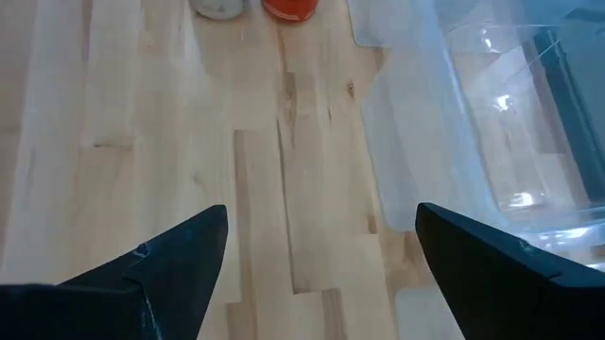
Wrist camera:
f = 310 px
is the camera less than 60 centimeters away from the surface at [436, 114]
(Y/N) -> Y
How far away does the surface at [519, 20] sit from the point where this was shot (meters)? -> 0.423 meters
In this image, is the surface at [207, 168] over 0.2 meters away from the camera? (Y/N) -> Y
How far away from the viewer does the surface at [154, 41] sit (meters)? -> 0.307 meters
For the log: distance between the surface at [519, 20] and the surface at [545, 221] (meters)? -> 0.280 meters
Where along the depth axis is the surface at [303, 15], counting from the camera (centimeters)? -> 33.1 centimeters
